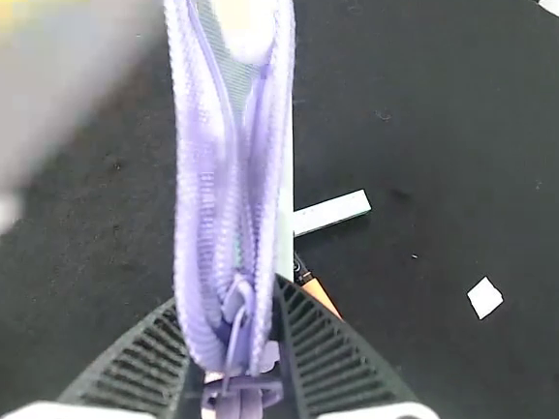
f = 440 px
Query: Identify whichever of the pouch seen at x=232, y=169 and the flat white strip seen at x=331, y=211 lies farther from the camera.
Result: The flat white strip
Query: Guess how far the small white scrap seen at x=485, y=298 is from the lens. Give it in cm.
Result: 31.9 cm
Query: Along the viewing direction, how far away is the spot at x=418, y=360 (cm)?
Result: 30.3 cm
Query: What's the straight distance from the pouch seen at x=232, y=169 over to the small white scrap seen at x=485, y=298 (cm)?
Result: 27.6 cm
